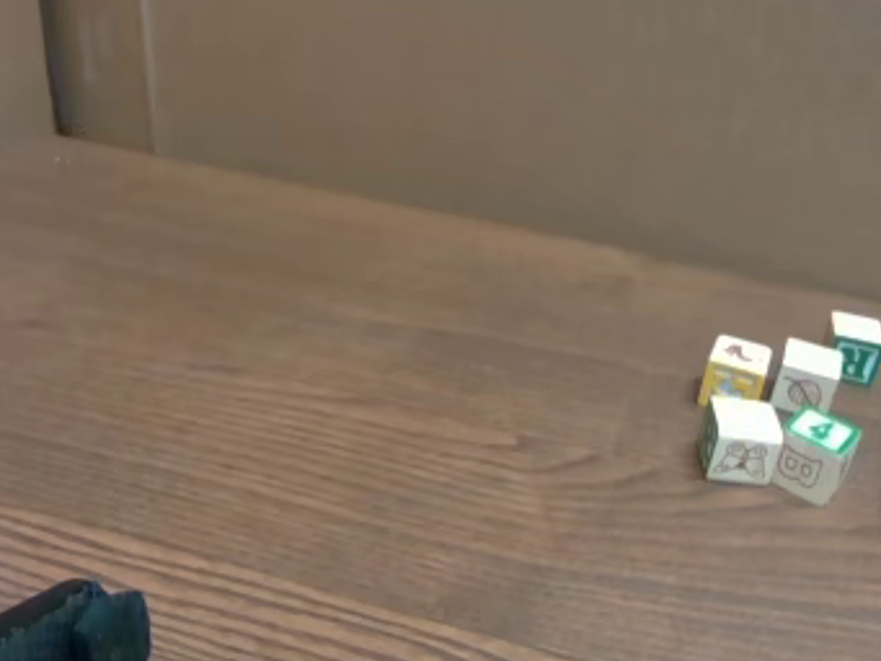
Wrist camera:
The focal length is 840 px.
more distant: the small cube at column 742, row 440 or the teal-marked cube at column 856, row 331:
The teal-marked cube
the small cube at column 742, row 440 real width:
3.5 cm
